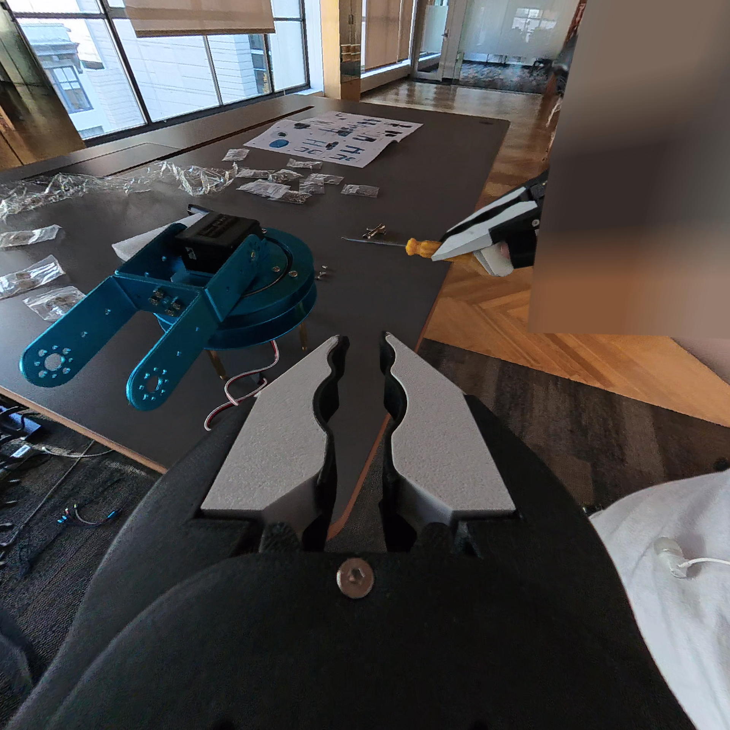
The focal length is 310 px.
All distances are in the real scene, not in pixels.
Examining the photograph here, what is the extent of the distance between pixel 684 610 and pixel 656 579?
0.087 feet

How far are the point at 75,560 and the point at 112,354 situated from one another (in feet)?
4.34

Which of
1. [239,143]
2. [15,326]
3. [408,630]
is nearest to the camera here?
[408,630]

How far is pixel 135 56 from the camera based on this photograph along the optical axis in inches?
122.31

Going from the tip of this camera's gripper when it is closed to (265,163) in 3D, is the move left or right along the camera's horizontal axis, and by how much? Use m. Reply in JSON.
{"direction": "left", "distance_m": 0.193}

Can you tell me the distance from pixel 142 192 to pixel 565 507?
635 mm

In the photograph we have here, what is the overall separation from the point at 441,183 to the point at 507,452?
0.61m

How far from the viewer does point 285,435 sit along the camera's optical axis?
0.08 m

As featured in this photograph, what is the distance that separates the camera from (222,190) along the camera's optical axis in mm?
495

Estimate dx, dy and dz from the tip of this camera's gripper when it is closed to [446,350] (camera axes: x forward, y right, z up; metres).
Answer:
(1.638, 0.477, 0.069)

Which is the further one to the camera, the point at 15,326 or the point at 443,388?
the point at 15,326

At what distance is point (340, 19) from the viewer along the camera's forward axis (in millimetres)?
4842

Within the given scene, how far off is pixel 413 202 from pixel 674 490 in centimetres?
47.5

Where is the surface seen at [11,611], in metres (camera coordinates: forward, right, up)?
(0.970, -1.118, -0.779)

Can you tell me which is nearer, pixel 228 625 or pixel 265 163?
pixel 228 625

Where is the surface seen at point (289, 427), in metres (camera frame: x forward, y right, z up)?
(0.084, -0.021, -0.017)

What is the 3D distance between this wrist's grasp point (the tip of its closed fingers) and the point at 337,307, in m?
0.17

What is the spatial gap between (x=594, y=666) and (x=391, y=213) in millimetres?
506

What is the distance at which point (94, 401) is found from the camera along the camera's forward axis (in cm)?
22.8

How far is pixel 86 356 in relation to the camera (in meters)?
0.16

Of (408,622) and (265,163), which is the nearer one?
(408,622)

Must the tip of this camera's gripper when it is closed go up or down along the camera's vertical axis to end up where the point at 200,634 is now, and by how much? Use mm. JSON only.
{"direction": "down", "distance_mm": 53}

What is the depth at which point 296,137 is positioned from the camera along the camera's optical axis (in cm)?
69.5

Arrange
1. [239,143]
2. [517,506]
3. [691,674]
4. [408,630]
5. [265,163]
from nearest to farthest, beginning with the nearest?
[408,630], [517,506], [691,674], [265,163], [239,143]

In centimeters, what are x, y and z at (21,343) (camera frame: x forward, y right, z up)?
(26.3, -29.5, 1.9)

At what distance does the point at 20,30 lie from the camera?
6.584ft

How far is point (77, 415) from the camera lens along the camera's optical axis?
0.22 m
